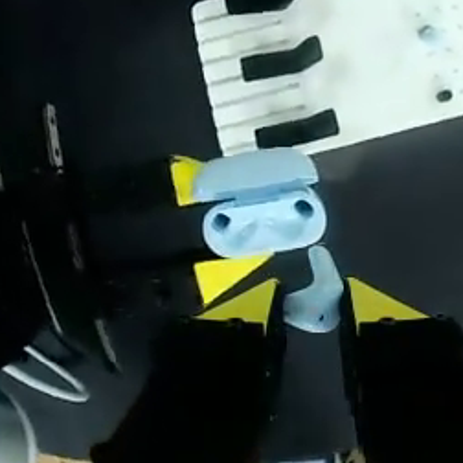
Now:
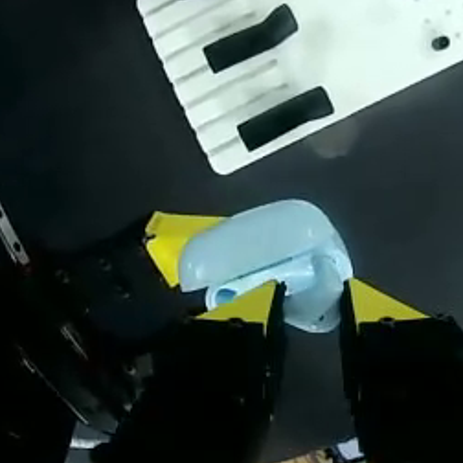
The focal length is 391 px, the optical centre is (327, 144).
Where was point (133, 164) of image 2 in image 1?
[155, 147]
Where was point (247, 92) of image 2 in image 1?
[268, 106]
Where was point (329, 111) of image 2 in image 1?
[336, 132]
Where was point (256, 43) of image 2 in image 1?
[285, 64]
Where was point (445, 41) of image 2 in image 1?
[449, 95]
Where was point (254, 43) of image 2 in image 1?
[283, 64]
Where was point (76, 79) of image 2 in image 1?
[123, 63]
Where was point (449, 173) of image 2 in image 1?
[434, 215]
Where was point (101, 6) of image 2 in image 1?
[159, 6]
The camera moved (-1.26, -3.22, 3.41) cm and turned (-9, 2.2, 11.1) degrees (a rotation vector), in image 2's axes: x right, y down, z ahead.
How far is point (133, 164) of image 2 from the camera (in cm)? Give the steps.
In image 1: (155, 147)
Lens distortion: too large to triangulate
Depth: about 28.1 cm
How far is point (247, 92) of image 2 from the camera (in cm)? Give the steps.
In image 1: (268, 106)
Lens distortion: small
With the camera's turn undone = (268, 106) rotated by (9, -2.2, -11.1) degrees = (238, 57)
Shift in y = 57 - 92 = -35 px
Pixels from centre = 57 - 144 = -87 px
Depth = (focal length * move down - pixels from centre * move ahead) / shift = (391 * (-3.22) - (-87) * 3.41) / (-35) = (-1259.02 - (-296.67)) / (-35) = -962.35 / (-35) = 27.5 cm
